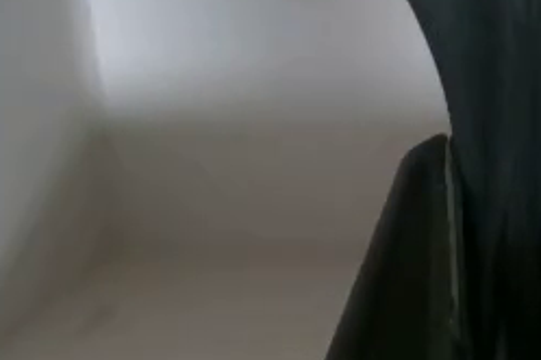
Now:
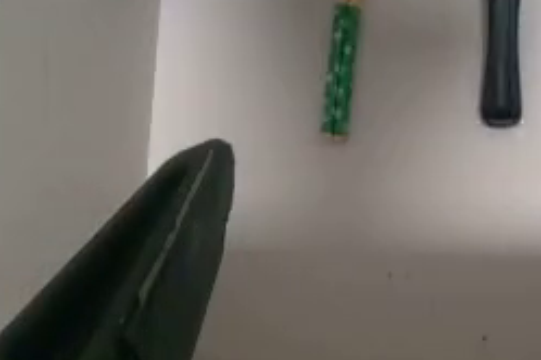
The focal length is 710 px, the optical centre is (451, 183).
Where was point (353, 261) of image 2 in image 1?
[347, 127]
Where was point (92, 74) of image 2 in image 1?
out of view
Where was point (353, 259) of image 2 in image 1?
[347, 125]
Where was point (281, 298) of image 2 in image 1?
[271, 172]
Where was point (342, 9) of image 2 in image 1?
out of view
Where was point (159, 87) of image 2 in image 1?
out of view
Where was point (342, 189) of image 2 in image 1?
[326, 43]
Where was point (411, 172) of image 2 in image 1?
[408, 18]
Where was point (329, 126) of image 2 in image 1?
out of view
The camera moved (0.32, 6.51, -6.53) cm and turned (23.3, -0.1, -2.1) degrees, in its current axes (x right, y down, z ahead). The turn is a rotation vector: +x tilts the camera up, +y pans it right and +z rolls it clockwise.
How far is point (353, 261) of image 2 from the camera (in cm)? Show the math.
In image 1: (347, 127)
Lens distortion: small
Without the rotation = (347, 127) rotated by (-23.3, 0.1, 2.1) degrees = (340, 420)
Disparity in y = 420 - 261 = 159 px
Pixels from centre = 420 - 183 = 237 px
Depth = (focal length × move down - pixels from centre × move ahead) / disparity = (710 × 6.51 - 237 × (-6.53)) / 159 = (4622.1 - (-1547.61)) / 159 = 6169.71 / 159 = 38.8 cm
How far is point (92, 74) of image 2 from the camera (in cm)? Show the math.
In image 1: out of view, so can't triangulate
Depth ≈ 32.5 cm
